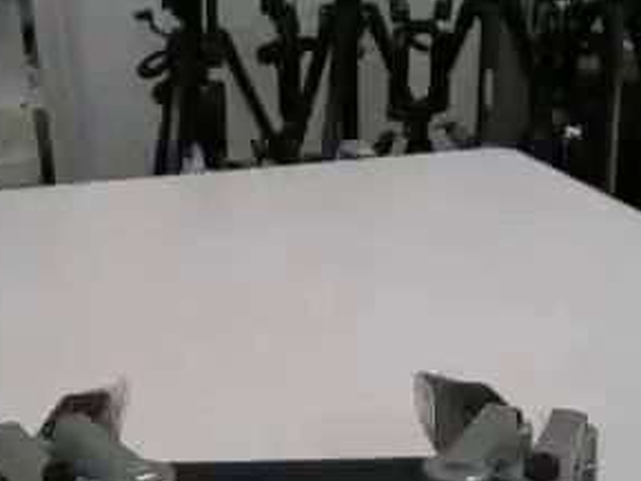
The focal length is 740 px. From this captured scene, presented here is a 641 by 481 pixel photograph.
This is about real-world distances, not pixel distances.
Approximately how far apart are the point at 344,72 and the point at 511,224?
75.8 cm

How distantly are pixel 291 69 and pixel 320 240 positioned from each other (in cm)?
74.4

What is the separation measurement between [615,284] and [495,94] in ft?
3.05

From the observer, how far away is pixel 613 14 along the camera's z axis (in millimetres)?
1383

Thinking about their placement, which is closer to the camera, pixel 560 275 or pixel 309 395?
pixel 309 395

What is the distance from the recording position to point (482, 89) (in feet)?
4.26

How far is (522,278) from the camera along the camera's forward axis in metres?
0.47

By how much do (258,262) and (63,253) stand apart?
0.14m

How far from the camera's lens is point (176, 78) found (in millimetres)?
1119

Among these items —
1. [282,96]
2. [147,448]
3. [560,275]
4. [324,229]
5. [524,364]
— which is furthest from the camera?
[282,96]

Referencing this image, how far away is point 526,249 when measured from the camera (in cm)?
50.9

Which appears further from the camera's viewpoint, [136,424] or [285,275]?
[285,275]

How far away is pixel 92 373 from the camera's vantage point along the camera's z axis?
363 millimetres

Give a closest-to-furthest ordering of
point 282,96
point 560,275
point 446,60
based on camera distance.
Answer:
point 560,275 → point 282,96 → point 446,60

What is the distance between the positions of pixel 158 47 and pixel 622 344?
134.5 cm

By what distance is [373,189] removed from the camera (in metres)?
0.64

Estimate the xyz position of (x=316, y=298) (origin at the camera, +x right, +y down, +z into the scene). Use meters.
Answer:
(-0.004, 0.034, 0.442)

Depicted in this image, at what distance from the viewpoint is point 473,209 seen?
58.5cm

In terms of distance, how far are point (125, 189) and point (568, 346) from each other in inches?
16.60

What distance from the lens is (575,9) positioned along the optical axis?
1.31 meters

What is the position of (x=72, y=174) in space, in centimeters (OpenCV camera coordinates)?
(-53.0, -14.1, 152.7)

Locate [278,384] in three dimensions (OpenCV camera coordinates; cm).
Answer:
(-2.1, 6.9, 35.4)

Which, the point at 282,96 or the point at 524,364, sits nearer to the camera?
the point at 524,364
